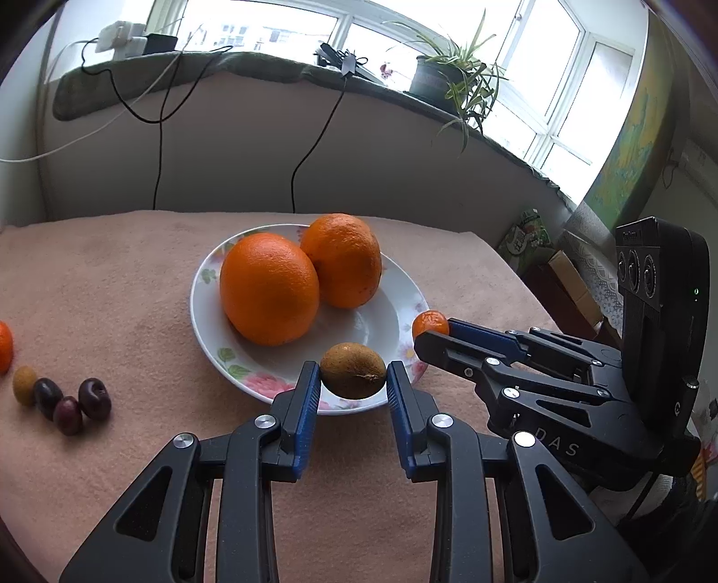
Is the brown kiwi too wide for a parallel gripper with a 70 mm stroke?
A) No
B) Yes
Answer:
A
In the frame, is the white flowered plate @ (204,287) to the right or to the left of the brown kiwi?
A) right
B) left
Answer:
B
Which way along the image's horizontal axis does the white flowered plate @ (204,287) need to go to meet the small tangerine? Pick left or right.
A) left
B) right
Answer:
B
